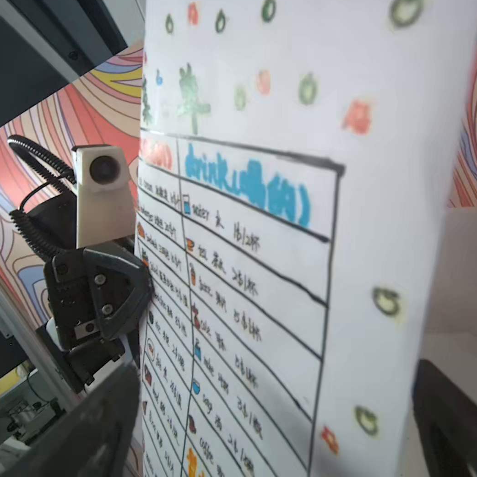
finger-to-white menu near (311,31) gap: 9.0 centimetres
